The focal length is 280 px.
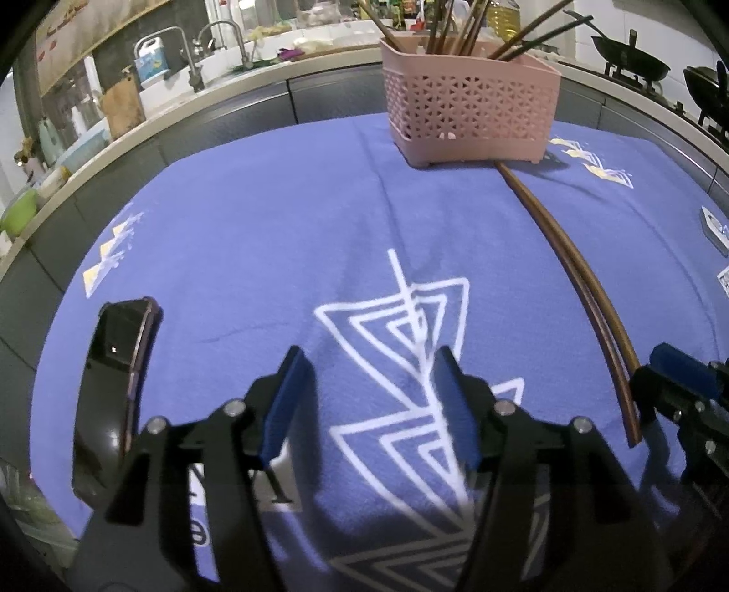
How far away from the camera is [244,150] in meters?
0.335

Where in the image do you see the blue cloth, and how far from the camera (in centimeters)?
(274, 237), 18.7 centimeters

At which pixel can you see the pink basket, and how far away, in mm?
[469,114], 190 mm

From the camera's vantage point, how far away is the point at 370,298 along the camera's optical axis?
0.483 ft

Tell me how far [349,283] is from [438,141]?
0.494ft

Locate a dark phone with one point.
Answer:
(114, 392)

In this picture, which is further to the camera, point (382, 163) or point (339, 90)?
point (339, 90)

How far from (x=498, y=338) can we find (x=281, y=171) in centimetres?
24.5

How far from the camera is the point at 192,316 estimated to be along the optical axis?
0.152 m

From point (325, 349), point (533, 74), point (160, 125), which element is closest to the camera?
point (325, 349)

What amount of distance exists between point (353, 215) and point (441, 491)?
17.3cm

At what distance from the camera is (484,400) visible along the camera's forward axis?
0.080 meters

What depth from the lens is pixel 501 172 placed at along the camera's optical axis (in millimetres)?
214

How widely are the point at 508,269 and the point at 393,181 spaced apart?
0.118m

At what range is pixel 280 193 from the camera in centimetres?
22.6

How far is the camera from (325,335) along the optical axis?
5.33 inches

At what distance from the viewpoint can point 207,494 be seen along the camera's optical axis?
0.044 meters

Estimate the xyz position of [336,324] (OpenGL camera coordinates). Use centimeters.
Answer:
(-1.6, -1.8, -13.9)

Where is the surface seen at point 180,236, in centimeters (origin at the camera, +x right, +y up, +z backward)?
(-17.1, 4.7, -21.0)

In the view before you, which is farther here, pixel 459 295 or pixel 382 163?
pixel 382 163
